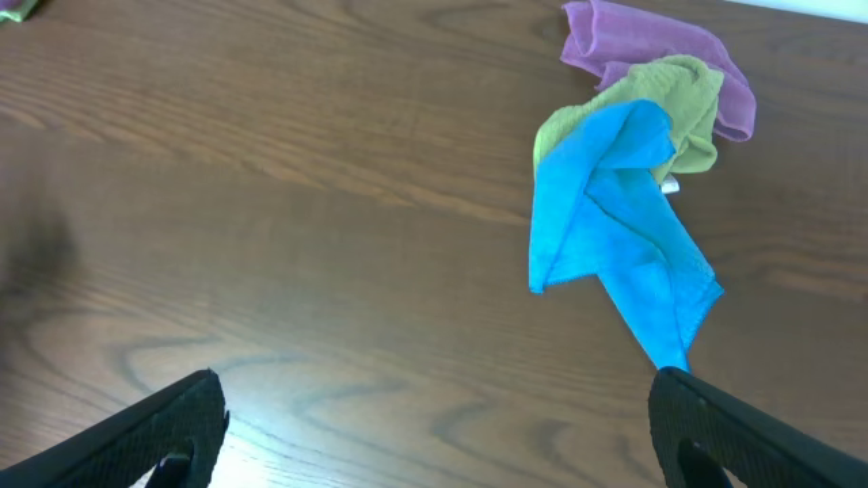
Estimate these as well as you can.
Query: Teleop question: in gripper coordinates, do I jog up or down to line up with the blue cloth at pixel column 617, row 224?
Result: down
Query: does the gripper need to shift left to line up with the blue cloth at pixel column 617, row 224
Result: no
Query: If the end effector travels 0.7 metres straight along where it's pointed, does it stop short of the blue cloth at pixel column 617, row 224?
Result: no
